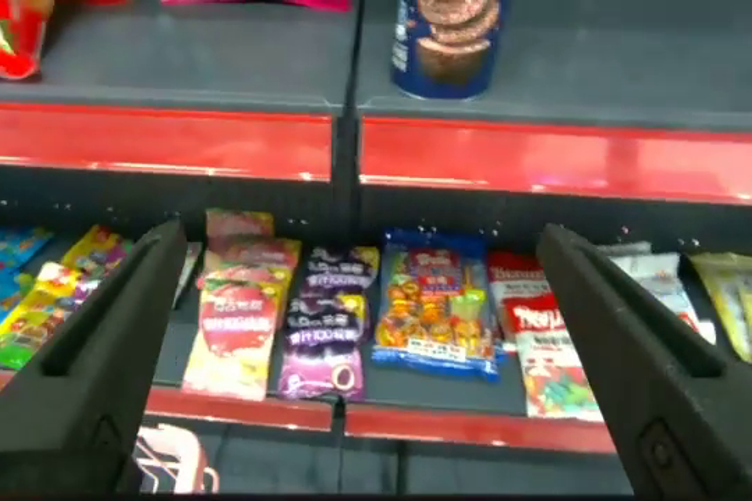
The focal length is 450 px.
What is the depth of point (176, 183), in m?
0.698
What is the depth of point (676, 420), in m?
0.077
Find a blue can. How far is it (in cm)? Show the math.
Location: (447, 28)
Edge pixels: (393, 49), (496, 49)
Apparent size = 496 - 393 = 103 px
True size ≈ 5.9 cm
Depth = focal length × true size / apparent size = 450 × 5.9 / 103 = 25.8 cm
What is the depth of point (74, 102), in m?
0.282
